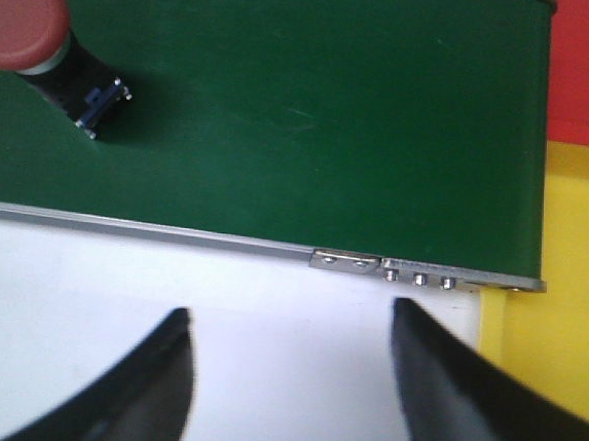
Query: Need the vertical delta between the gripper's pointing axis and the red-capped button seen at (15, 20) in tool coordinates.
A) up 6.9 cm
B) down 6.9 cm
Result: A
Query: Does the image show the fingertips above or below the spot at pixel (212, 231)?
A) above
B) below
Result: B
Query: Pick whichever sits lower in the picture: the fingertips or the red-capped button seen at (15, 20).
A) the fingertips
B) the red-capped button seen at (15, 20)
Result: A
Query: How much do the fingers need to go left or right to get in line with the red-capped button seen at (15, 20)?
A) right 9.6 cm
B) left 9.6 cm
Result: B
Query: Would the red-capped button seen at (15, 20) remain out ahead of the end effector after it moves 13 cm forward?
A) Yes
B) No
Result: B
